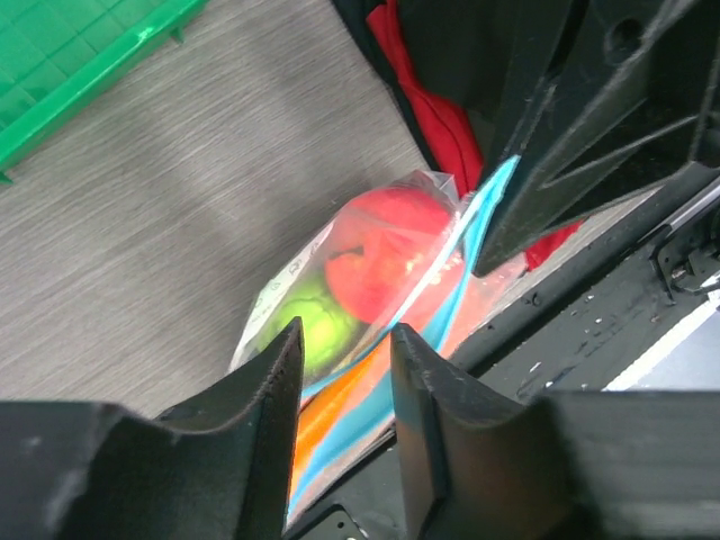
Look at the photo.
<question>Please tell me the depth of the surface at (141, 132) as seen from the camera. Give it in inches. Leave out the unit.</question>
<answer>12.4</answer>
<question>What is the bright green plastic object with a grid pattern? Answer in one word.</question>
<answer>Basket</answer>
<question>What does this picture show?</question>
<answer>A gripper's dark jaws are over a clear plastic bag holding red and green produce on a grey wood-grain surface, with a green basket and some red and black fabric nearby.</answer>
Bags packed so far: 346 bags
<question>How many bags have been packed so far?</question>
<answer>So far, 346 bags have been packed.</answer>
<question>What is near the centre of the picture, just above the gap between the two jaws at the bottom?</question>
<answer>A clear plastic bag of produce</answer>
